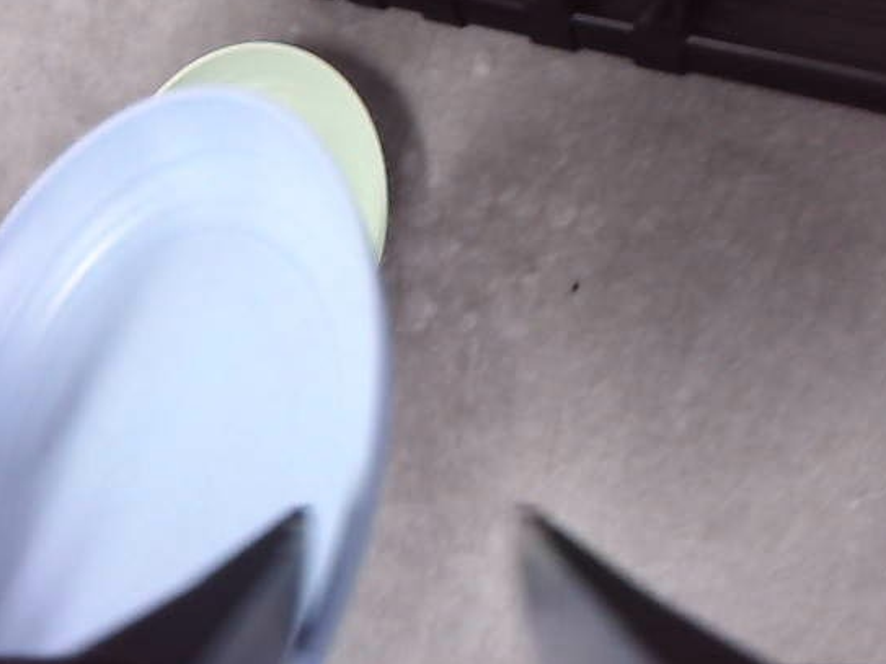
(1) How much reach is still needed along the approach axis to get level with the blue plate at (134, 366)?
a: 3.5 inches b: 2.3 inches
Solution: a: 3.5 inches
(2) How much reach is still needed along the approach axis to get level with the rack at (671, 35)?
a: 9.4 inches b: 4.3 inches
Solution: a: 9.4 inches
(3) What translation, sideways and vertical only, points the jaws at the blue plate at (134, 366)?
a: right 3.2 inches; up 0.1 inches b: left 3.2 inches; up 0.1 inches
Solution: b: left 3.2 inches; up 0.1 inches
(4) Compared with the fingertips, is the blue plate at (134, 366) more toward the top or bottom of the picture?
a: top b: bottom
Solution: a: top
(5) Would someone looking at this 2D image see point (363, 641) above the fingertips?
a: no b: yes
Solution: a: no
